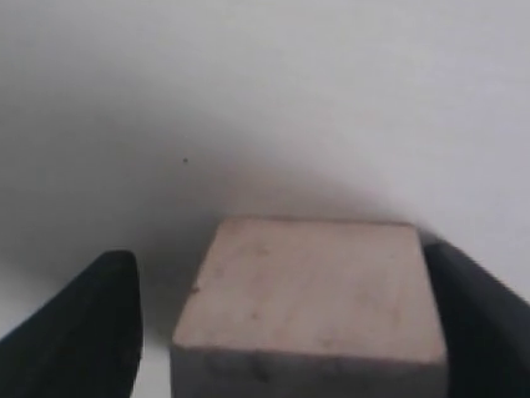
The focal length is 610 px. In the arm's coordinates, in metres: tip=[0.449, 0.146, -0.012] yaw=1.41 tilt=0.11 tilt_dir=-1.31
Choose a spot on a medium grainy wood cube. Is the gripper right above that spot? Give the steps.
Medium grainy wood cube: at (309, 343)
Spot straight below the gripper: (281, 295)
Error right in the picture ≈ 0.005 m
Error up in the picture ≈ 0.016 m, after correcting for the viewing angle (in raw pixels, the point is below the landing spot)
Picture right, in the arm's axes = (cos(yaw), sin(yaw)) = (cos(1.41), sin(1.41)) = (0.160, 0.987)
Picture up, in the arm's axes = (-sin(yaw), cos(yaw)) = (-0.987, 0.160)
Move = error right * picture right + error up * picture up = 0.005 * (0.160, 0.987) + 0.016 * (-0.987, 0.160) = (-0.015, 0.007) m
Goal = tip + move = (0.449, 0.146) + (-0.015, 0.007) = (0.434, 0.153) m
Distance to move = sqrt((-0.015)^2 + 0.007^2) = 0.017 m
Lined up (within 0.02 m)? 0.017 < 0.02, so yes
